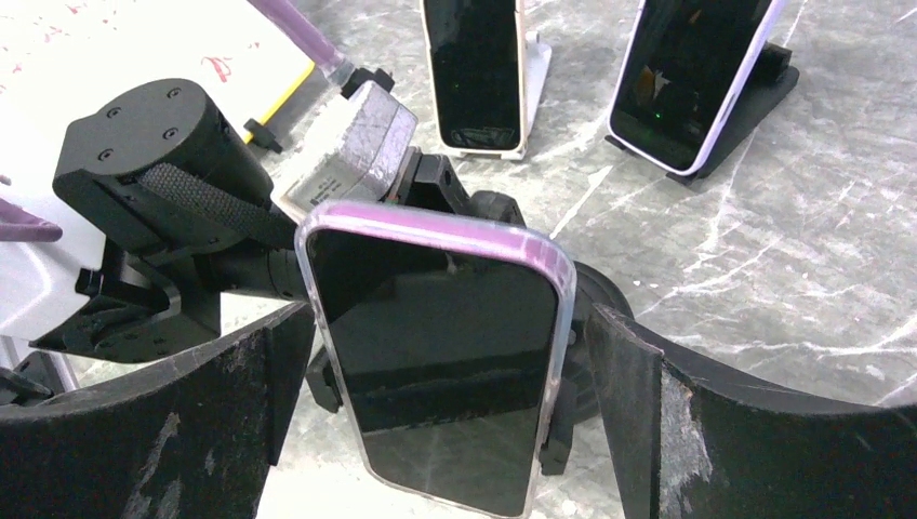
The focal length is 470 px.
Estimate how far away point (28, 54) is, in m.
0.400
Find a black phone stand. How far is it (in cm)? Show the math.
Pixel: (772, 81)
Edge pixels: (689, 184), (791, 51)
Span in pixels = sqrt((791 - 689)**2 + (184 - 51)**2) = 168 px
Physical span ~ 11.9 cm
Distance = focal length * physical span / span in pixels = 470 * 11.9 / 168 = 33.3 cm
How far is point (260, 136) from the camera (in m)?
0.472
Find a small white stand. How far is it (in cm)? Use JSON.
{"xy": [540, 48], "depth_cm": 42.5}
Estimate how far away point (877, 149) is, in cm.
30.5
